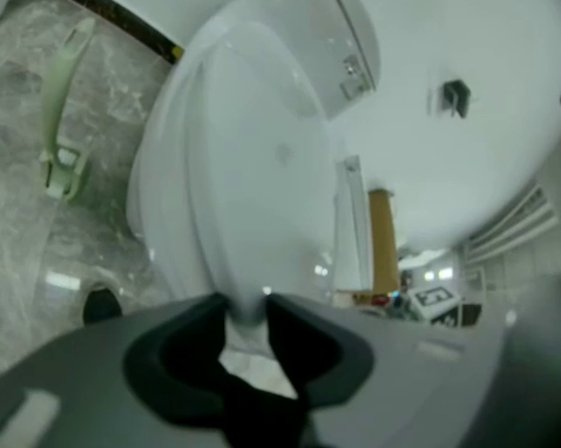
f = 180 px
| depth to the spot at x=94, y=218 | 291 millimetres |
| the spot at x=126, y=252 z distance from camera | 360 millimetres |
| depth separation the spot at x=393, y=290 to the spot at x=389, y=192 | 230 millimetres |
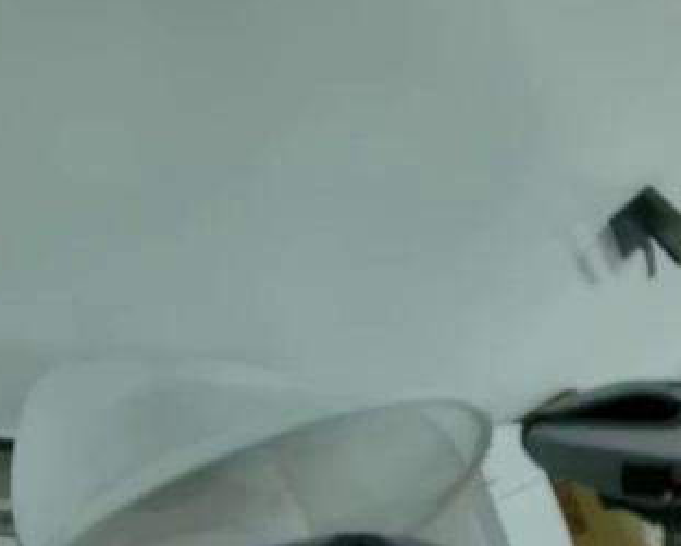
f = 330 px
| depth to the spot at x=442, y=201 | 408 millimetres |
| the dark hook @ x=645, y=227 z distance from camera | 459 millimetres |
